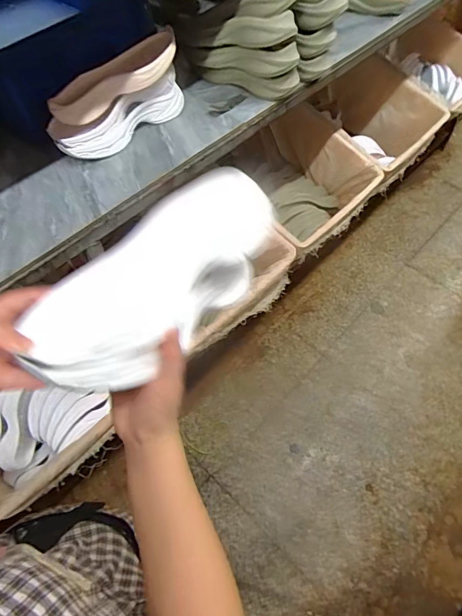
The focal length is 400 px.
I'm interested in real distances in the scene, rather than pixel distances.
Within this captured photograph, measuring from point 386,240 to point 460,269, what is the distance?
344 millimetres

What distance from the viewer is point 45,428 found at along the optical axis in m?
1.030

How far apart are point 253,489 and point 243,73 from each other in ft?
3.959

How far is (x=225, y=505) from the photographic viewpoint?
129.8 centimetres

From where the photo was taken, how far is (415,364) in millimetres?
1541

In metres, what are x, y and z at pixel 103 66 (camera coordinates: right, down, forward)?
(-0.237, -0.447, 0.733)

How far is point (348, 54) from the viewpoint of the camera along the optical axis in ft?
3.140

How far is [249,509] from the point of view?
1.294 meters

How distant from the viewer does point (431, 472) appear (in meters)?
1.329

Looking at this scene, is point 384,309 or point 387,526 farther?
point 384,309

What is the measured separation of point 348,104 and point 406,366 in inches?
47.92

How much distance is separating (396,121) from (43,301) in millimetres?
1804

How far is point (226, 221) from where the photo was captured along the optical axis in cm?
39.9

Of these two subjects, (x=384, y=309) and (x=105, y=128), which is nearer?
(x=105, y=128)

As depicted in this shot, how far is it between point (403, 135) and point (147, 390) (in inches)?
71.54

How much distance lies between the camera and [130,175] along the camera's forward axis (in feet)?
2.426

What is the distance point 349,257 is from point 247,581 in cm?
133.9

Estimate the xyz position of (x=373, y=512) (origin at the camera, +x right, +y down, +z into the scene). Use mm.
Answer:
(459, 658, 1270)

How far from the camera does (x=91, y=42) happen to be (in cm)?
73.7

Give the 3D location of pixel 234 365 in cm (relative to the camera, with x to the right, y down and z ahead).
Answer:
(1.4, 22.7, 156.6)

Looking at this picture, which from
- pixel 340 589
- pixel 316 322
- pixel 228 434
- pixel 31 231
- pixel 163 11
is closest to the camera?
pixel 31 231

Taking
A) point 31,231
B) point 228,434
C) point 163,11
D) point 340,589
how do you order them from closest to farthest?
1. point 31,231
2. point 163,11
3. point 340,589
4. point 228,434
